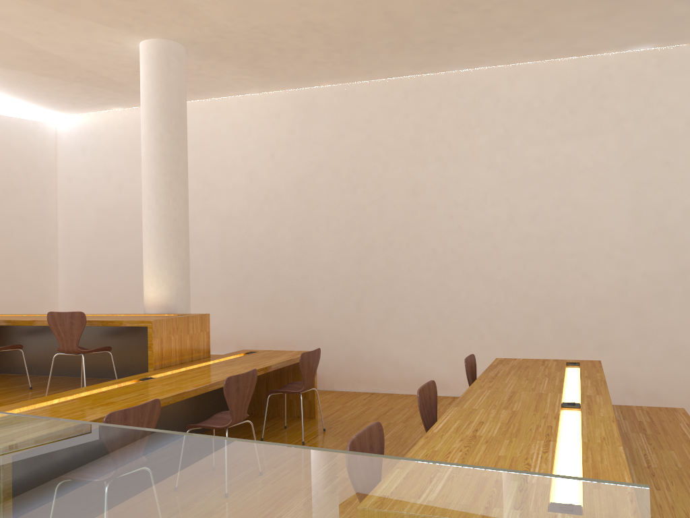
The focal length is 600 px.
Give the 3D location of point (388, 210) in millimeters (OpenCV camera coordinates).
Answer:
(475, -527, 6536)

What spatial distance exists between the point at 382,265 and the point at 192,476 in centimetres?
474

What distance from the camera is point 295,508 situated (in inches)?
69.8

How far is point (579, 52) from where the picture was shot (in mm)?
5764

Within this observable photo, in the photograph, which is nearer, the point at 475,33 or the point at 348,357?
the point at 475,33

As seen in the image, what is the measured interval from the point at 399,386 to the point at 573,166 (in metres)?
2.87

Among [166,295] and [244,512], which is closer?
[244,512]

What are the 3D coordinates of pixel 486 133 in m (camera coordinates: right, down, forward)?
(1.46, -1.29, 6.17)

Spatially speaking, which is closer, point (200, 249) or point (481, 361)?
point (481, 361)

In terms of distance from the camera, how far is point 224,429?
5.11 m

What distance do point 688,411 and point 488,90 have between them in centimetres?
361

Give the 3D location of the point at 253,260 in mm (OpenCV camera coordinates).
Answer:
(-1090, 12, 7132)

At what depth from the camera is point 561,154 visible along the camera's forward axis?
19.3ft

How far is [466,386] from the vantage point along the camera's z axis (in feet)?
20.3

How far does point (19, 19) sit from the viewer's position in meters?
5.19

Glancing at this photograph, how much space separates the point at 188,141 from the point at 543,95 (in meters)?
4.24

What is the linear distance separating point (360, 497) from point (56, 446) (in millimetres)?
1234

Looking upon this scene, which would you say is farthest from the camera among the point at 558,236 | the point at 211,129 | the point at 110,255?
the point at 110,255

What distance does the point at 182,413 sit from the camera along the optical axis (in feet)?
15.6

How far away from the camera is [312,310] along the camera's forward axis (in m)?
6.84

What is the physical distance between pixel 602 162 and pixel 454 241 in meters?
1.61

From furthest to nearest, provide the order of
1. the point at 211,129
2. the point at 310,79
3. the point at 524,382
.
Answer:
the point at 211,129 → the point at 310,79 → the point at 524,382

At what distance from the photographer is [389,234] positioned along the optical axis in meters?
6.52
